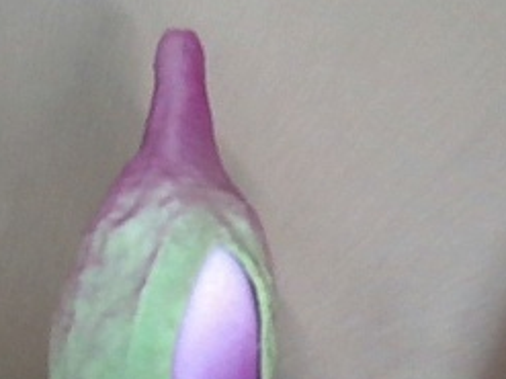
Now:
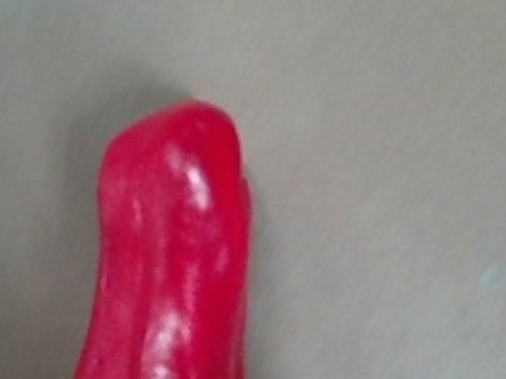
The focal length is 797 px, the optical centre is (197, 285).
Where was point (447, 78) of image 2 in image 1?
out of view
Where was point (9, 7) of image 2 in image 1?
out of view
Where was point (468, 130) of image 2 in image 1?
out of view
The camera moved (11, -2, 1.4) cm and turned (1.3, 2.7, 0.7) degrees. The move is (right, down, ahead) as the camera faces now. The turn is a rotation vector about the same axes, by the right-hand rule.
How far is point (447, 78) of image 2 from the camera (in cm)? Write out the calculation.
Same point in image 1: out of view, so can't triangulate
Depth by eye ≈ 15.6 cm
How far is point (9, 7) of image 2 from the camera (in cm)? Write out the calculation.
Same point in image 1: out of view, so can't triangulate
Depth by eye ≈ 15.3 cm
